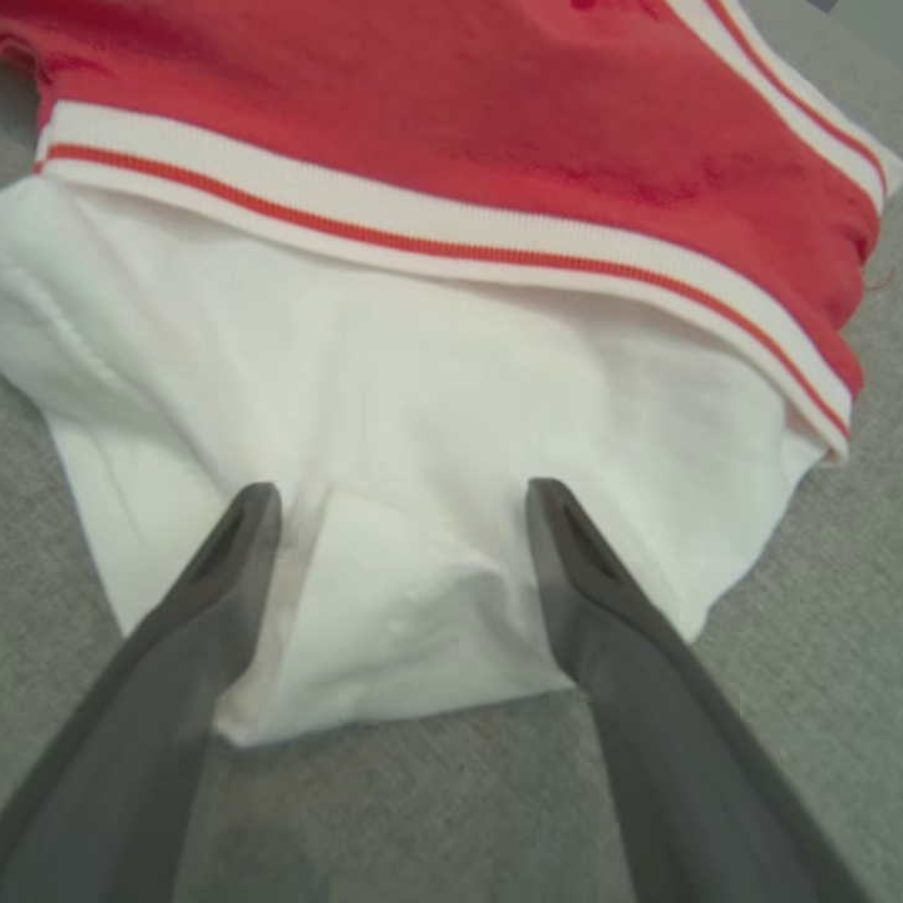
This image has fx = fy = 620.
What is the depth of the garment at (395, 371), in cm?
12.0
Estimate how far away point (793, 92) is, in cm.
14.4
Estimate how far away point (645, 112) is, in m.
0.124
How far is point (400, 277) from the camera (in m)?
0.126
